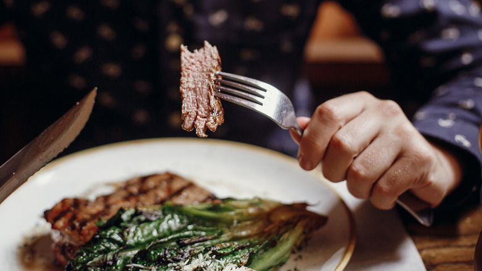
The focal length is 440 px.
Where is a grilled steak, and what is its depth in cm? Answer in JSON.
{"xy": [104, 207], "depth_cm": 34.6}
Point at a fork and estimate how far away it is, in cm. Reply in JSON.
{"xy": [288, 120], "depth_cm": 30.1}
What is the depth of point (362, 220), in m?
0.363
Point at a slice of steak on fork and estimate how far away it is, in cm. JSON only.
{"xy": [200, 90], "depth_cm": 29.9}
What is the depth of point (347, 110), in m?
0.311
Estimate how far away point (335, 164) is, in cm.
30.9
